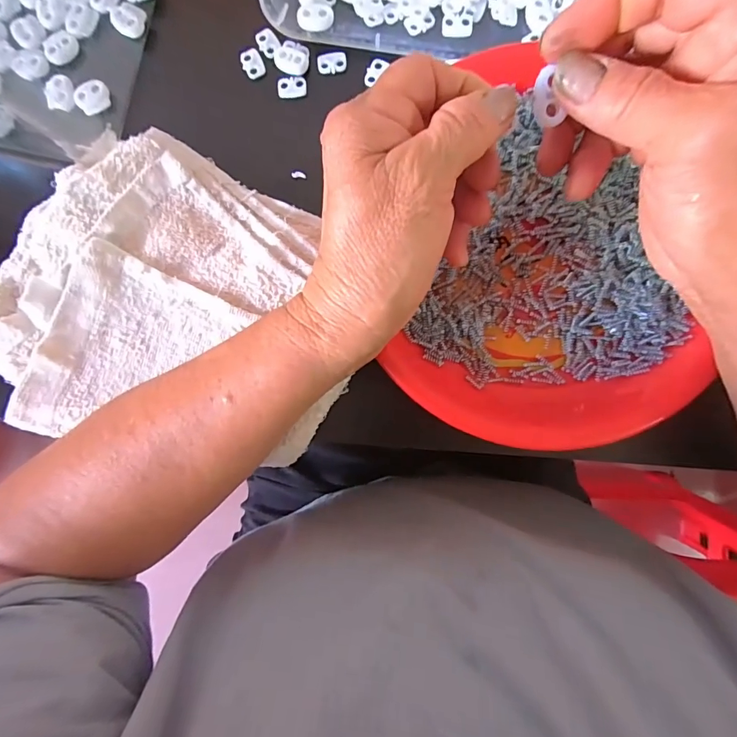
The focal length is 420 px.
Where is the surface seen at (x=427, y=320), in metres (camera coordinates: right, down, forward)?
(0.035, -0.029, 0.252)

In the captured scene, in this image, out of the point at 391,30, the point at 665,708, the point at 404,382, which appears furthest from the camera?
the point at 391,30

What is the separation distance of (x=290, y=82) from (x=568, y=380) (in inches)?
10.20

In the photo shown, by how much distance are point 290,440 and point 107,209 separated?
176mm

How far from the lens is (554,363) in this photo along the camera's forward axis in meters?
0.253

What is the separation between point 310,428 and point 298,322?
8.8cm

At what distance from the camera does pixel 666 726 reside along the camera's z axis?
15.3 centimetres

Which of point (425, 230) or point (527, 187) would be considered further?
point (527, 187)

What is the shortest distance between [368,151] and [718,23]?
0.118 metres

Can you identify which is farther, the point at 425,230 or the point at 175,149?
the point at 175,149

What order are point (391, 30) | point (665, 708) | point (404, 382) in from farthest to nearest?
1. point (391, 30)
2. point (404, 382)
3. point (665, 708)

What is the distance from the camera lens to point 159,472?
0.196 meters

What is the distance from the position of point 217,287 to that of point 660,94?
0.732 ft

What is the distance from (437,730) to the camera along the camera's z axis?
0.161m

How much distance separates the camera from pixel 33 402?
0.813 ft

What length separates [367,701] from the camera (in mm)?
166

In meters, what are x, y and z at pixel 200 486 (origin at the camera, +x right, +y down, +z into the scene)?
(-0.082, 0.057, 0.204)

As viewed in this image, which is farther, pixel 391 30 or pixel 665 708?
pixel 391 30

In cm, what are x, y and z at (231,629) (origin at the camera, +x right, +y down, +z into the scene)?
(-6.7, 12.8, 20.6)

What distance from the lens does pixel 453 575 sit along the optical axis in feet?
0.717

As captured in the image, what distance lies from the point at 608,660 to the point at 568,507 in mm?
128

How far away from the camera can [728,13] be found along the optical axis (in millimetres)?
130

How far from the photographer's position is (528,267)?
0.835ft
